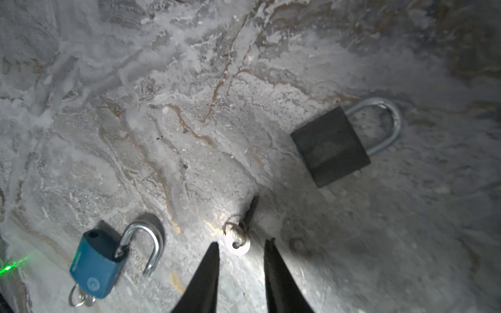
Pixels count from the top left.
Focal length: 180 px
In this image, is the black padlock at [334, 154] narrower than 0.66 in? No
